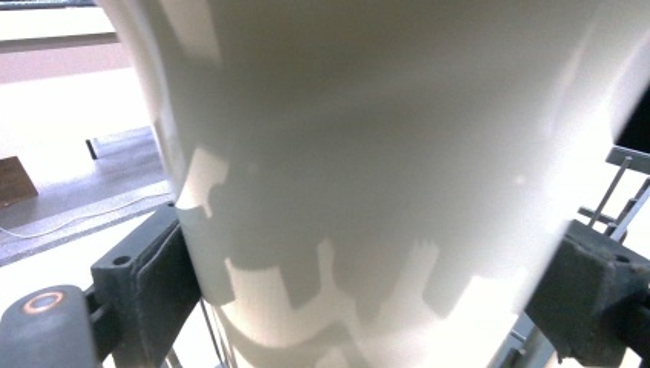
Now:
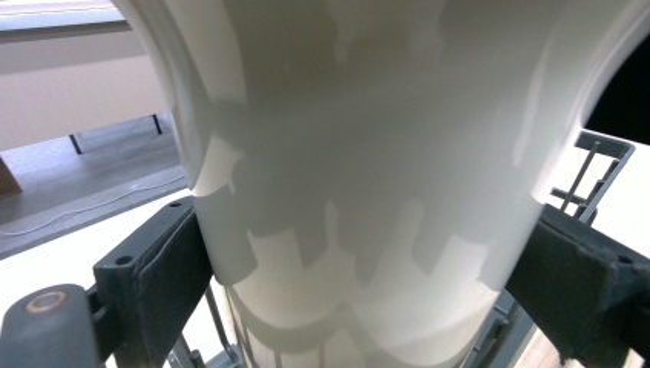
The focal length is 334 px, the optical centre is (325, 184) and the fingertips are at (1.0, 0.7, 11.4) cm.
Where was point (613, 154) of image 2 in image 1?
[647, 170]
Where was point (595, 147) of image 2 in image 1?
[626, 163]
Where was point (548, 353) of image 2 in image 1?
out of view
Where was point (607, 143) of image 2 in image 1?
[640, 158]
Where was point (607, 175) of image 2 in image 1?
[640, 193]
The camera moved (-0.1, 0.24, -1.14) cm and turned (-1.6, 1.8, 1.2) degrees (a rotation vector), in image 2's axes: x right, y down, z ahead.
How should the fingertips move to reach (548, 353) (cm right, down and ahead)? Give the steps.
Same point in image 1: out of view, so can't triangulate
Estimated depth ~ 18.8 cm
Right of the camera ~ 12.7 cm
Down from the camera ~ 9.6 cm
Offset = (right, down, depth) - fingertips = (12.7, 9.6, 18.8) - (1.0, 0.7, 11.4) = (11.7, 8.9, 7.4) cm
Between the fingers? no
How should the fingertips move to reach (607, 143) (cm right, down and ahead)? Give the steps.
Same point in image 1: (640, 158)
Lens distortion: small, but the point shifts too little to triangulate reliably
Estimated depth ~ 18.7 cm
Right of the camera ~ 16.0 cm
Down from the camera ~ -2.3 cm
Offset = (right, down, depth) - fingertips = (16.0, -2.3, 18.7) - (1.0, 0.7, 11.4) = (15.0, -3.0, 7.3) cm
Between the fingers? no
